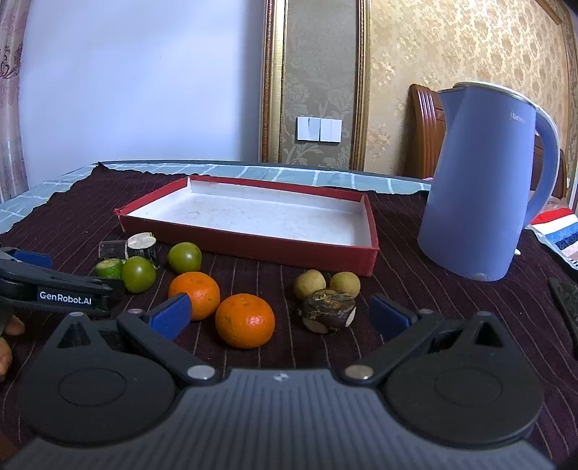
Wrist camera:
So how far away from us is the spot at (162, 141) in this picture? The distance between the lens and the spot at (162, 141) is 39.5in.
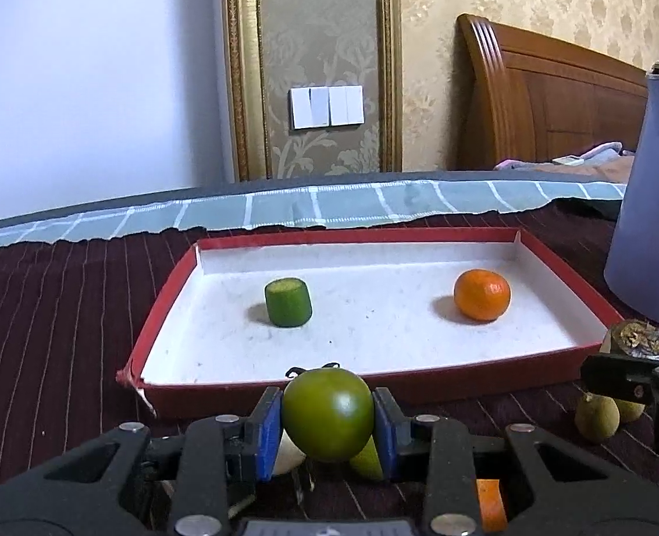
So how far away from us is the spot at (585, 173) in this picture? The distance between the lens and the spot at (585, 173) is 41.9in.
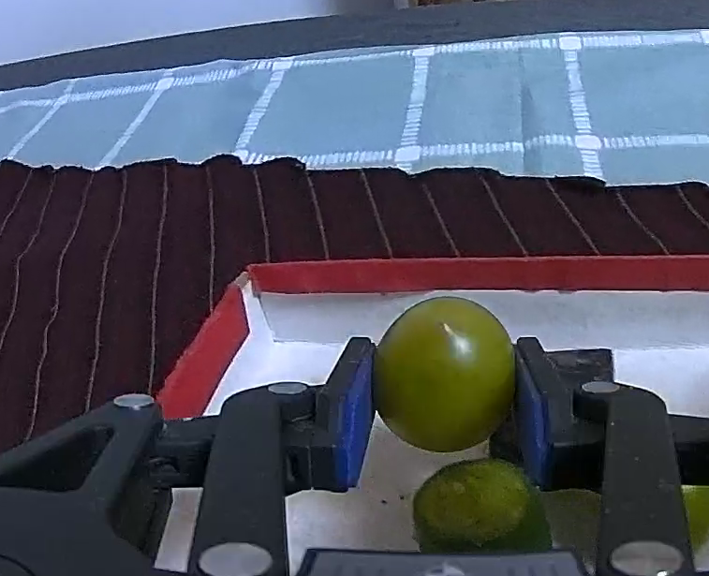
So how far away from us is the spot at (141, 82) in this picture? The distance between the lens and the spot at (141, 82) is 18.5in.
